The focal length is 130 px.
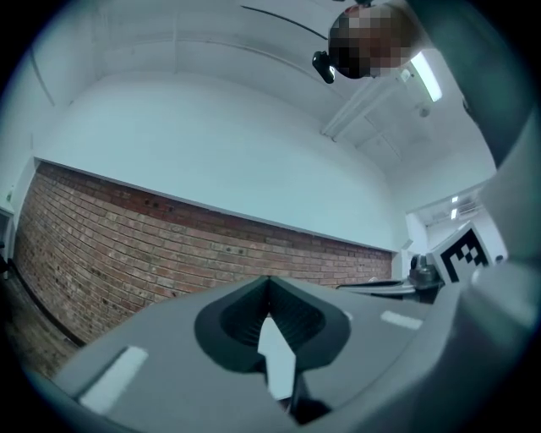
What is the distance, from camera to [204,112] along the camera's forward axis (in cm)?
84.6

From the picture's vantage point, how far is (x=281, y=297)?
0.086 metres

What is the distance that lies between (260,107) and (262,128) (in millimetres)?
376

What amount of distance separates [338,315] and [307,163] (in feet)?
4.011

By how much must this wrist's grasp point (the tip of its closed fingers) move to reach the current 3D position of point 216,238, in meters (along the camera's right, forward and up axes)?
(-0.346, 0.680, -0.097)

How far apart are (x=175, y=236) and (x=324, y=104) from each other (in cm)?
216.2

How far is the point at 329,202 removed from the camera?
1075 mm

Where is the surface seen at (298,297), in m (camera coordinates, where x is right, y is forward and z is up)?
(0.018, 0.069, -0.050)

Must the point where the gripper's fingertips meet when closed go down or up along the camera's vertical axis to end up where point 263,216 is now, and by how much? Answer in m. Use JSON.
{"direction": "up", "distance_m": 0.052}

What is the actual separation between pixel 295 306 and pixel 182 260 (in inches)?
33.13

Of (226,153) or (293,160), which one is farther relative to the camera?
(293,160)

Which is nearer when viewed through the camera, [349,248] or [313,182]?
[313,182]

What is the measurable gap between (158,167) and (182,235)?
45.6 cm

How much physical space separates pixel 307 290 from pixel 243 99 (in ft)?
5.415

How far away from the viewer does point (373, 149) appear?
1725 mm

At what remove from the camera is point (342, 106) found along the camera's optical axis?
3.419ft

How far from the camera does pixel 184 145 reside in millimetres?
719

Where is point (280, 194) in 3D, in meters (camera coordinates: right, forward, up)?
(0.081, 0.895, 0.155)

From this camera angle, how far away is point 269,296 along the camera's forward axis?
3.99 inches

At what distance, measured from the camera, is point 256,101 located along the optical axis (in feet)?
3.699

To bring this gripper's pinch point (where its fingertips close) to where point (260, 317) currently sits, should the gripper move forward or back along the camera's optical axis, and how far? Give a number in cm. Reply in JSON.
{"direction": "back", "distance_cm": 2.0}

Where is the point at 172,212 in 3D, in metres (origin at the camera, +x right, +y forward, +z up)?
(-0.627, 0.721, 0.021)

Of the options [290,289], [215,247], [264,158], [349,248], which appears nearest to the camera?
[290,289]

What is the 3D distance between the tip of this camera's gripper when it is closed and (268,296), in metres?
0.021

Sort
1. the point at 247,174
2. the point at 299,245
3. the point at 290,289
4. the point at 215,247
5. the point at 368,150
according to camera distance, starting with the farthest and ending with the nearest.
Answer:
the point at 368,150
the point at 299,245
the point at 247,174
the point at 215,247
the point at 290,289

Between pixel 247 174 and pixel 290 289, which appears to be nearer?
pixel 290 289

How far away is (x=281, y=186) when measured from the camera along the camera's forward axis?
3.014 feet
